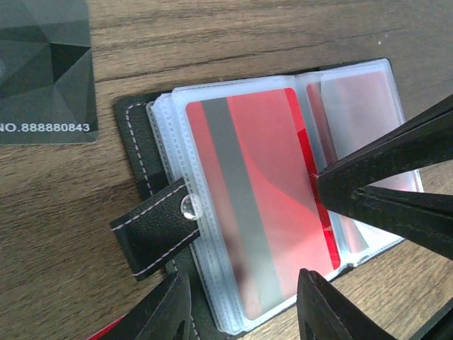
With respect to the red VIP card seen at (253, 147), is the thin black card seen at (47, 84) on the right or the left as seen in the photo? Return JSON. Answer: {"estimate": "left"}
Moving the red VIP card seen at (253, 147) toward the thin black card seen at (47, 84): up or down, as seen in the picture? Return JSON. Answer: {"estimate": "up"}
